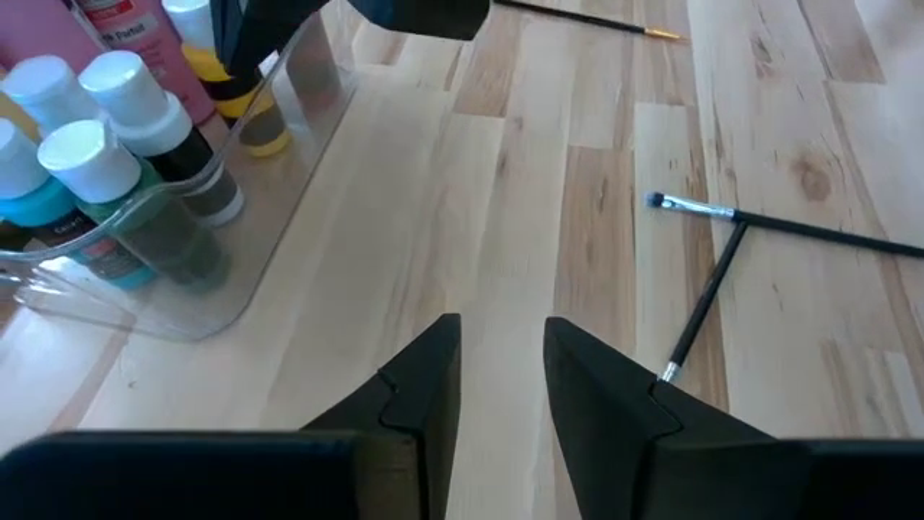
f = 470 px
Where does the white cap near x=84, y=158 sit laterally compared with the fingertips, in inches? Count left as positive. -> 6.2
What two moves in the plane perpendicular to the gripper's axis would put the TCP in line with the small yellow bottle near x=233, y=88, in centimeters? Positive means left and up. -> [14.4, 5.9]
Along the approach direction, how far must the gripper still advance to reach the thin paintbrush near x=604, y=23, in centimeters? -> 32.3
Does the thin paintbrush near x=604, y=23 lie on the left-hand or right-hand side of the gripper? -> right
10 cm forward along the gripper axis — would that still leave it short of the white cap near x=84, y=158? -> no
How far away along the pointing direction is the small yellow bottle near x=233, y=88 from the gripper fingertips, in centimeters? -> 18.8
